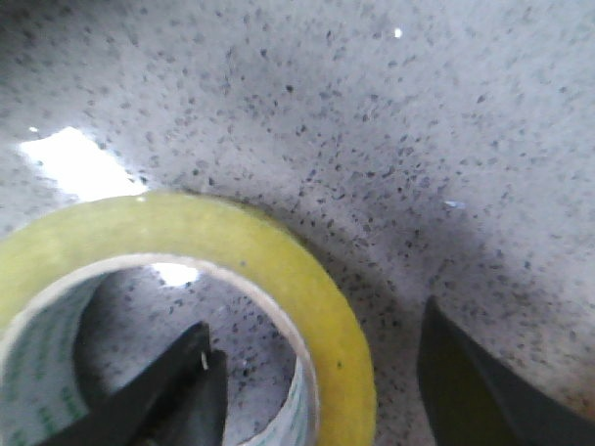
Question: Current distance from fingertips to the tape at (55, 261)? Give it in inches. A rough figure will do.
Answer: 3

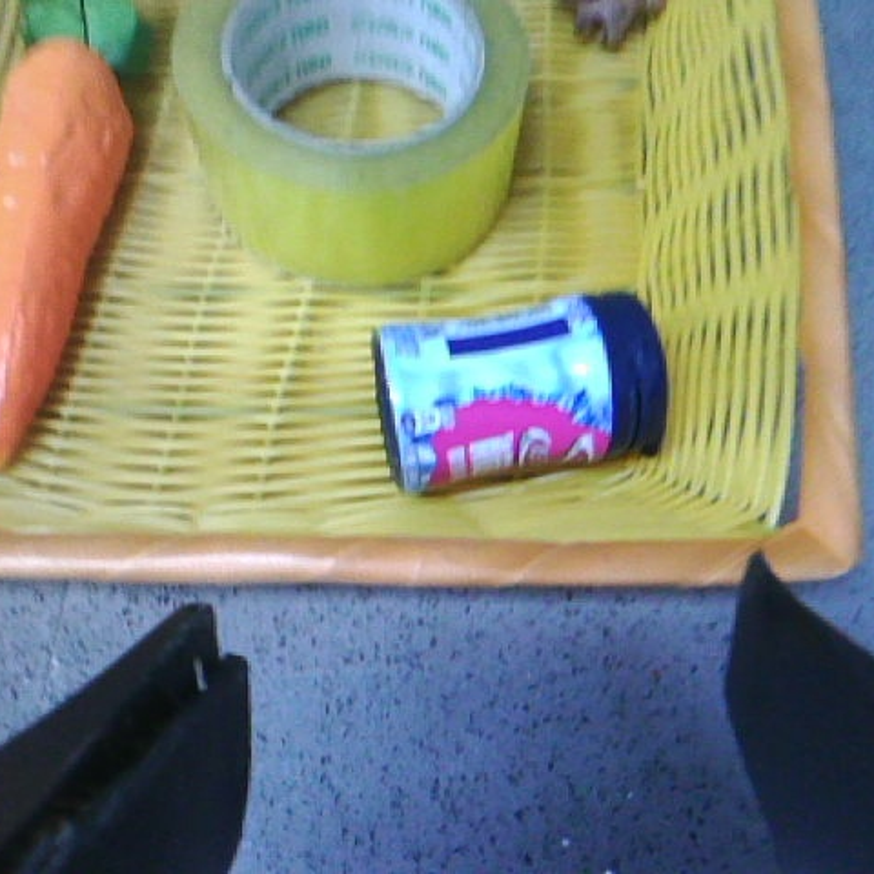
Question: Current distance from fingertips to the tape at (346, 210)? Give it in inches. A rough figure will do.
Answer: 7

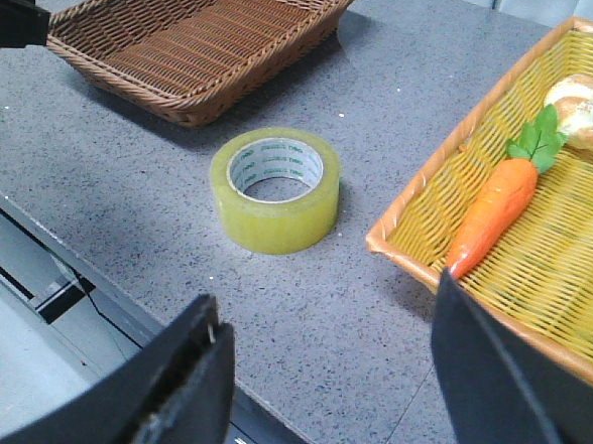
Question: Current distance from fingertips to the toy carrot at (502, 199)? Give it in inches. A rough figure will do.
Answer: 13

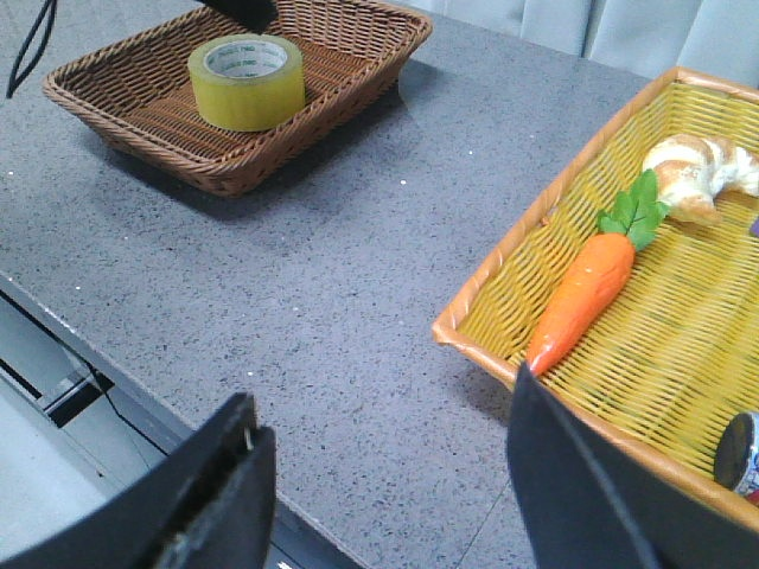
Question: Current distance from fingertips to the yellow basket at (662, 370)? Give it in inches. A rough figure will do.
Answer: 13

